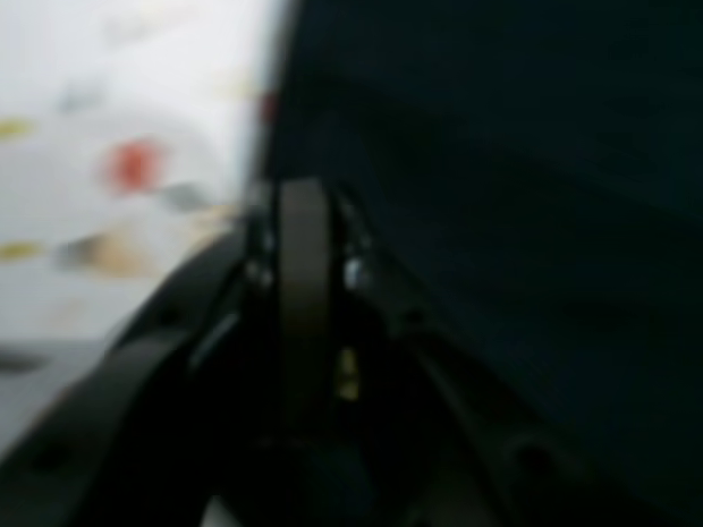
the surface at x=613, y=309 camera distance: 15.3 centimetres
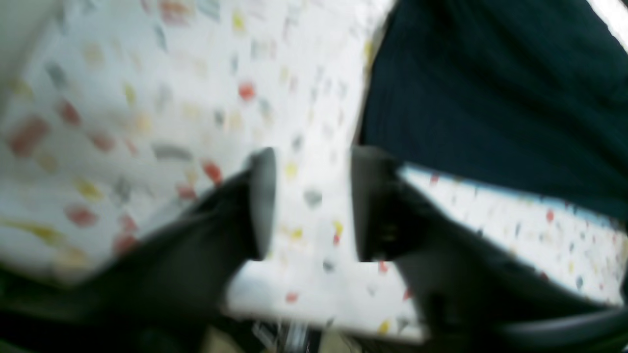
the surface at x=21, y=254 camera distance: 10.8 centimetres
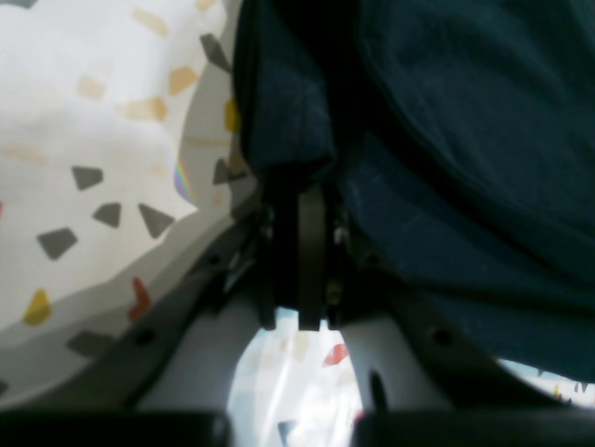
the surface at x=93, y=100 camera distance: 9.2 centimetres
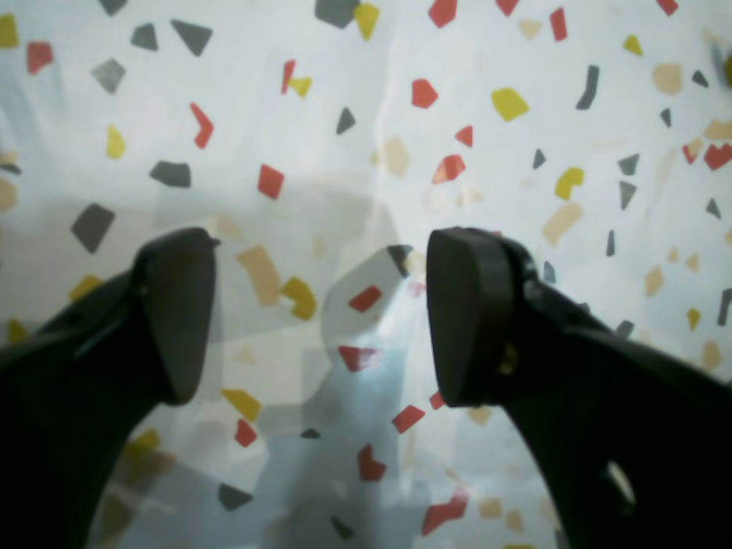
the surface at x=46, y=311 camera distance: 10.4 centimetres
